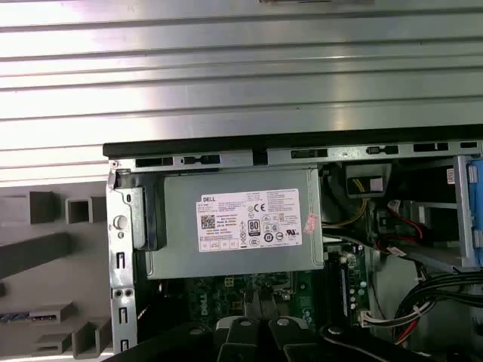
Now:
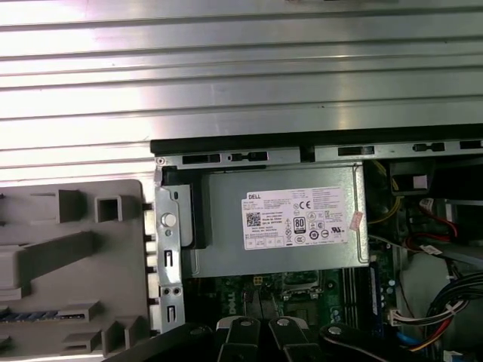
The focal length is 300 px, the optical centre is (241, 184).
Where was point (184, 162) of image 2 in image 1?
[137, 165]
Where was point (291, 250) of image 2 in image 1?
[246, 253]
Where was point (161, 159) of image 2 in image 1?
[114, 162]
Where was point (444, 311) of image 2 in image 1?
[412, 313]
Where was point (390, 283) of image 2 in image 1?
[362, 284]
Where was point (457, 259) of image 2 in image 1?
[420, 260]
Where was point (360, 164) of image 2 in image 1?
[315, 167]
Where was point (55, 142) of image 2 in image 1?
[30, 143]
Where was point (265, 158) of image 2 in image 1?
[218, 161]
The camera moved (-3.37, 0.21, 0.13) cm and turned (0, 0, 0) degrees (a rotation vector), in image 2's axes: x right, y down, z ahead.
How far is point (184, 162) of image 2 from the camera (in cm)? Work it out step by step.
In image 1: (137, 165)
Lens distortion: small
Without the rotation = (137, 165) rotated by (0, 0, 0) degrees = (137, 165)
Parallax in x = 137 - 184 = -47 px
Pixels from centre = 137 - 241 = -104 px
Depth = (focal length * move right - pixels from centre * move ahead) / parallax = (300 * (-3.37) - (-104) * 0.13) / (-47) = (-1011 - (-13.52)) / (-47) = -997.48 / (-47) = 21.2 cm
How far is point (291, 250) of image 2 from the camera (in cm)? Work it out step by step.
In image 1: (246, 253)
Lens distortion: small
Without the rotation = (246, 253) rotated by (0, 0, 0) degrees = (246, 253)
Parallax in x = 246 - 291 = -45 px
Pixels from centre = 246 - 241 = 5 px
Depth = (focal length * move right - pixels from centre * move ahead) / parallax = (300 * (-3.37) - 5 * 0.13) / (-45) = (-1011 - 0.65) / (-45) = -1011.65 / (-45) = 22.5 cm
